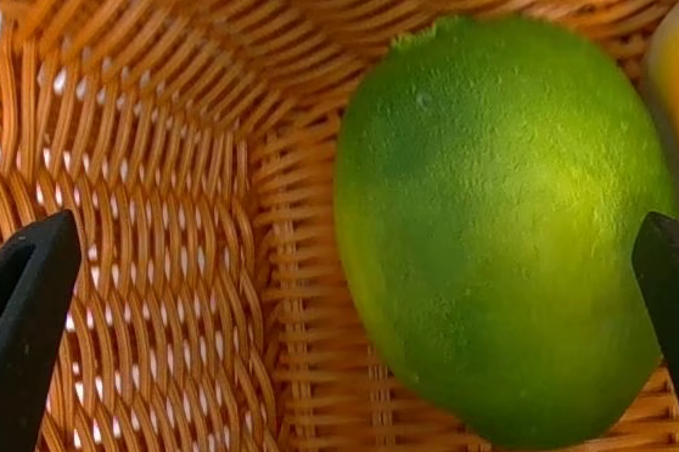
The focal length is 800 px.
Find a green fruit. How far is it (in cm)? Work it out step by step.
Pixel: (503, 182)
Opposite edges: (503, 17), (503, 445)
Size in pixels = 445 − 17 = 428 px
True size ≈ 8.2 cm
Distance from the camera = focal length × true size / size in pixels = 800 × 8.2 / 428 = 15.3 cm
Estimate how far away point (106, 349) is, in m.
0.18
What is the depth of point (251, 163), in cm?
22.1
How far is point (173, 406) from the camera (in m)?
0.19
